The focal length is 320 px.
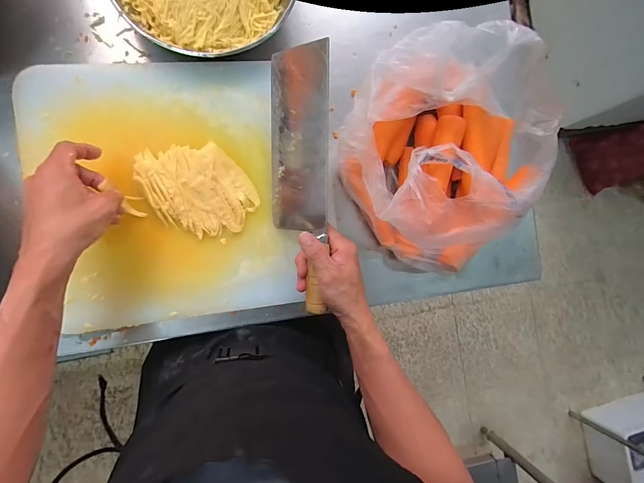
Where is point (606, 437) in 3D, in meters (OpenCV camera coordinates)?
(1.244, 0.857, 1.410)

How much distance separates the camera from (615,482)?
4.693 ft

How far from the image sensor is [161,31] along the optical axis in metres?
0.44

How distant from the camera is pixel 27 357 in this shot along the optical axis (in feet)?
0.93

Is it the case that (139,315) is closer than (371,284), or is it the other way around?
(139,315)

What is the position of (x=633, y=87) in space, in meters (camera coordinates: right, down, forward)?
(1.119, -0.552, 1.159)

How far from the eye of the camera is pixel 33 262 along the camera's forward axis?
294mm

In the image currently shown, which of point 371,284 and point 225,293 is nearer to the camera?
point 225,293

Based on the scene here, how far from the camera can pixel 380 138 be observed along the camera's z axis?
446 millimetres

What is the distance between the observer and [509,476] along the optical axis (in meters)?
1.25

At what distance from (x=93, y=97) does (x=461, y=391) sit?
1640 millimetres

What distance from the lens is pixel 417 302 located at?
58.66 inches

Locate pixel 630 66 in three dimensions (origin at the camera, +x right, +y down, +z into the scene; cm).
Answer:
(111.9, -63.6, 117.0)

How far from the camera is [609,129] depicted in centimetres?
163.0

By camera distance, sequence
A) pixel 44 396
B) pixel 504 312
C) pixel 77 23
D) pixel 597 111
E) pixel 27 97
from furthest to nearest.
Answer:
pixel 504 312
pixel 597 111
pixel 77 23
pixel 27 97
pixel 44 396

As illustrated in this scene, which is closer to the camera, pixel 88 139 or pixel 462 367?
pixel 88 139

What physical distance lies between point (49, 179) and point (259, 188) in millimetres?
227

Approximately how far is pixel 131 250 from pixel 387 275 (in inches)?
14.41

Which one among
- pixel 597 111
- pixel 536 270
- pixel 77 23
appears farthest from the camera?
pixel 597 111

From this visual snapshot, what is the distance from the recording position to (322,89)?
1.260 ft

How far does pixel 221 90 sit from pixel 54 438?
146.8 centimetres

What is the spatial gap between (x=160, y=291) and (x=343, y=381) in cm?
27.8
